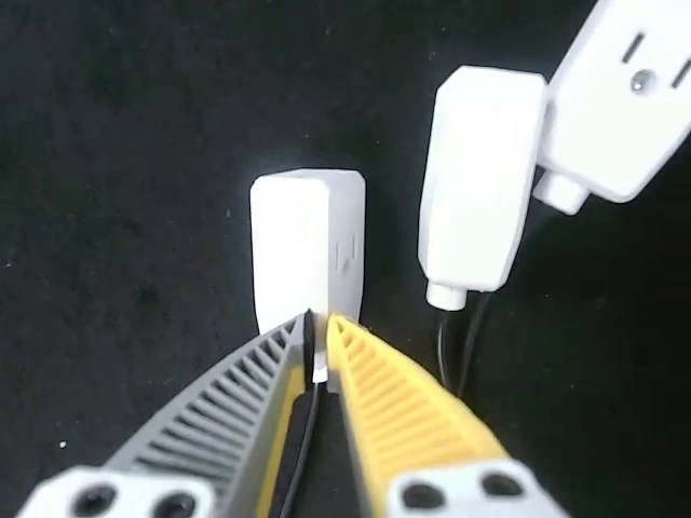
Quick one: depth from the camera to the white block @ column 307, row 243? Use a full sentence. In camera coordinates, the white block @ column 307, row 243 has a depth of 0.110 m.
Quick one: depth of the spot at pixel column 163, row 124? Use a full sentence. In camera coordinates, the spot at pixel column 163, row 124 has a depth of 0.139 m.
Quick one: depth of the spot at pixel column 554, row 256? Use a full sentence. In camera coordinates, the spot at pixel column 554, row 256 has a depth of 0.133 m.
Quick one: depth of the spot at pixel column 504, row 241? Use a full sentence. In camera coordinates, the spot at pixel column 504, row 241 has a depth of 0.110 m.
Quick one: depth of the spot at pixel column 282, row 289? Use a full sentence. In camera coordinates, the spot at pixel column 282, row 289 has a depth of 0.116 m.
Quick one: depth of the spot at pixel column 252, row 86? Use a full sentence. In camera coordinates, the spot at pixel column 252, row 86 has a depth of 0.133 m.
